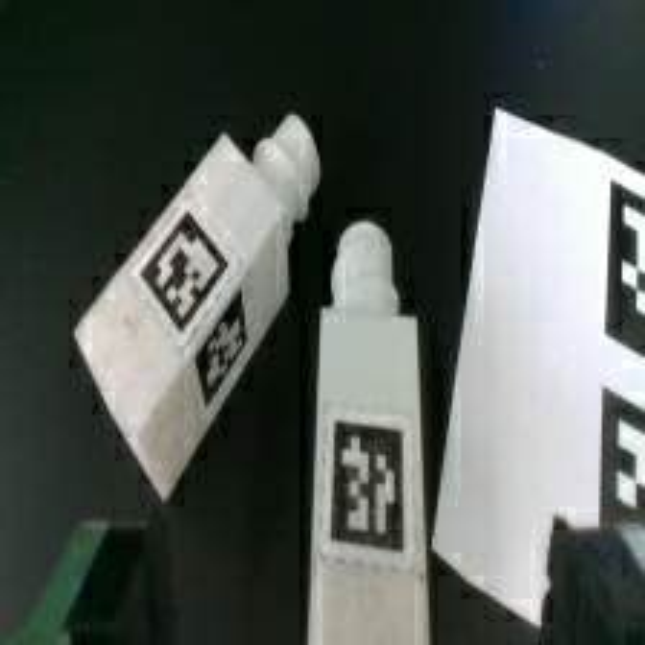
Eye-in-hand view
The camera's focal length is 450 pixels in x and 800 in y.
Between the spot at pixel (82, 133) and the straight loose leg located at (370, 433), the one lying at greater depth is the spot at pixel (82, 133).
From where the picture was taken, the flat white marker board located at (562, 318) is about 18.0 cm away.
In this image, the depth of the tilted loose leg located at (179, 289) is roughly 14.4 cm.
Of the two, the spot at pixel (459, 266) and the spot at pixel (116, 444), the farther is the spot at pixel (459, 266).
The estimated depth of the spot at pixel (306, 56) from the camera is 22.5 cm.
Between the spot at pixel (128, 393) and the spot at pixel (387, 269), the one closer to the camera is the spot at pixel (128, 393).
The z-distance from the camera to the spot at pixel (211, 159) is 16.0 cm.
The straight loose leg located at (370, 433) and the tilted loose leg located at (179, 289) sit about 6.5 cm from each other.
